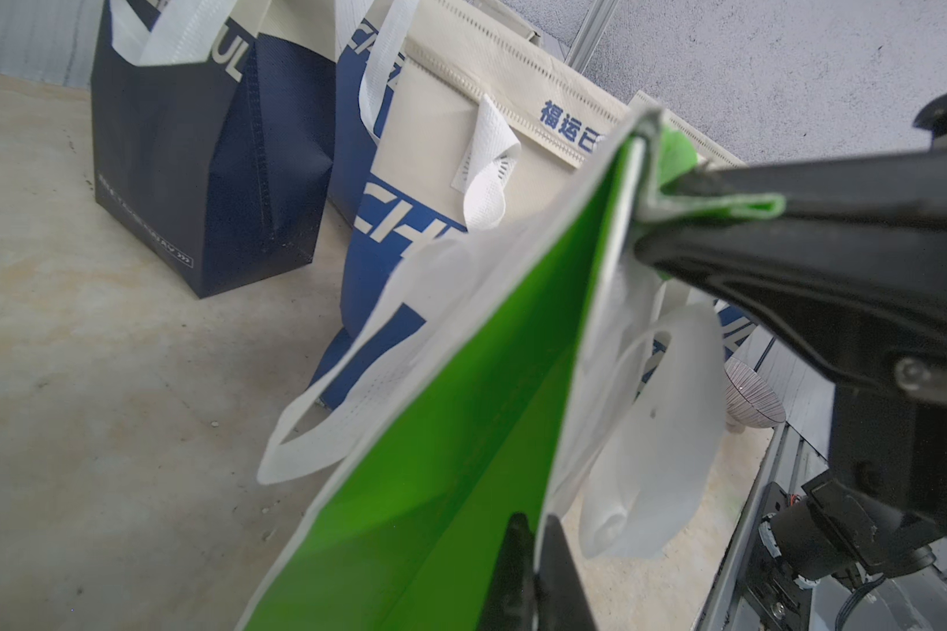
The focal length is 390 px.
Should the end effector go left or right so it's aligned with the white handle at pixel column 388, row 37?
left
Measure how far the navy bag at pixel column 215, row 138 is from the gripper's fingertips. [centimetres]
26.0
Estimate how much forward motion is left before the fingertips draw level with the white handle at pixel column 388, row 37. [centimetres]
35.2
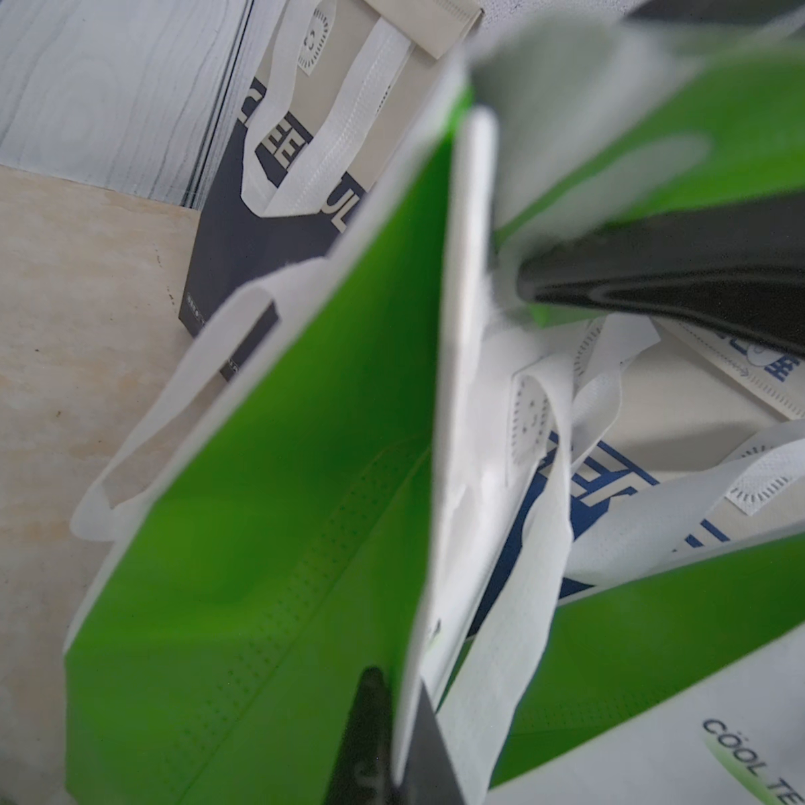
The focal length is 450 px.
Should the end effector go left or right so it's aligned with the white handle at pixel column 324, row 160?
left
Estimate how much forward motion is left before the fingertips draw level with the white handle at pixel column 324, row 160. [centimetres]
21.1
